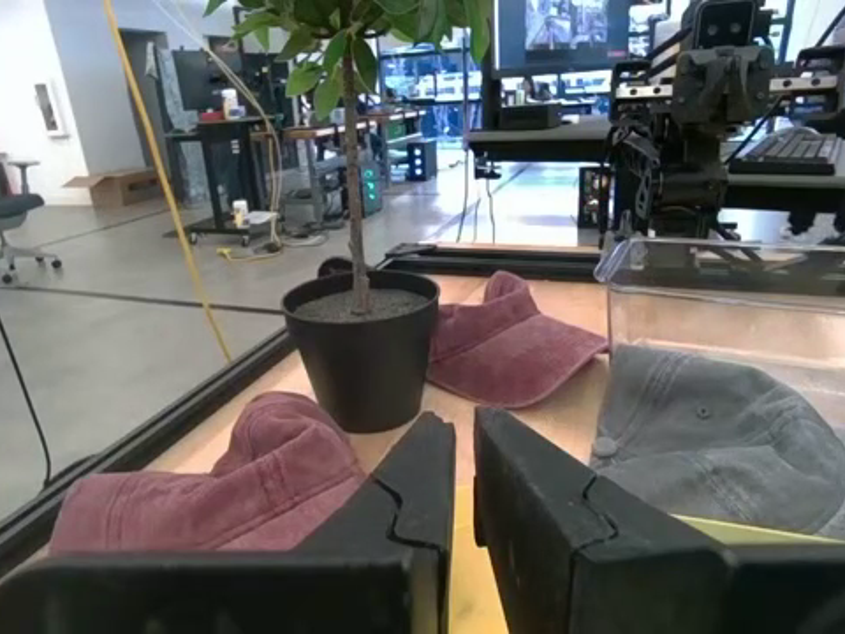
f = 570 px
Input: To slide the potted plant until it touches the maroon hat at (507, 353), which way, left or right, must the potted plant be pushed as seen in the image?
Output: Right
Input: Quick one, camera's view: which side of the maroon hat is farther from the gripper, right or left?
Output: Right
